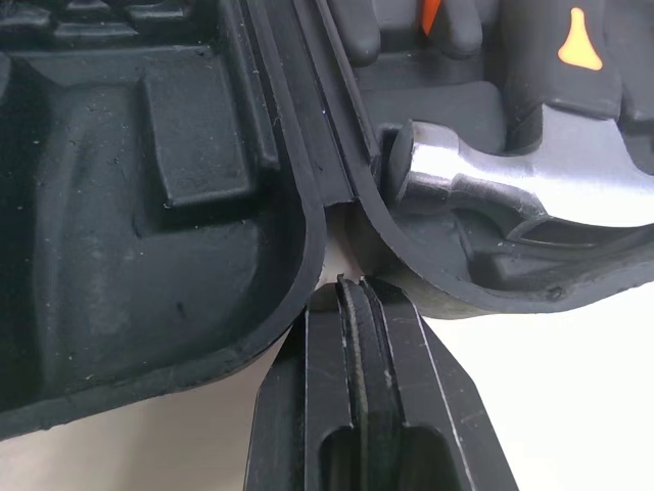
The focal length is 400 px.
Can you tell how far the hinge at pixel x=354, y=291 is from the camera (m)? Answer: I'd say 0.083 m.
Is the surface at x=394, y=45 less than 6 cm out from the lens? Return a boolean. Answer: False
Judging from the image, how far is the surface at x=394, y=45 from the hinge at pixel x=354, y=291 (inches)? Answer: It's about 3.4 in.
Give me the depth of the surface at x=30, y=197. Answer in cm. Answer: Estimated at 10.2 cm.
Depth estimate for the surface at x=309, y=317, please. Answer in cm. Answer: The camera is 7.5 cm from the surface at x=309, y=317.
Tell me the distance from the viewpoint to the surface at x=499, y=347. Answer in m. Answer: Looks like 0.108 m.
